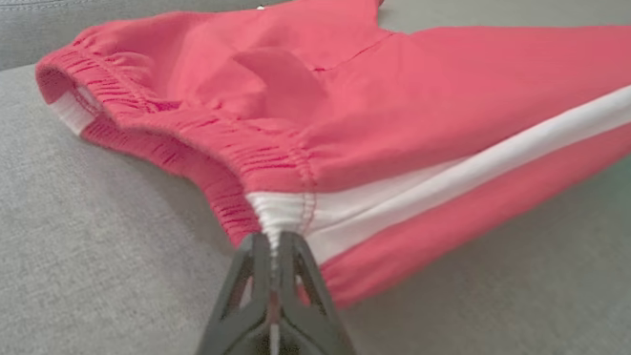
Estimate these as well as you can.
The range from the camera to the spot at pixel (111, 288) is 6 inches.
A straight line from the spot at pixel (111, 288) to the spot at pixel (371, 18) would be 11 inches long.
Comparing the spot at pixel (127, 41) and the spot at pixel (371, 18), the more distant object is the spot at pixel (371, 18).
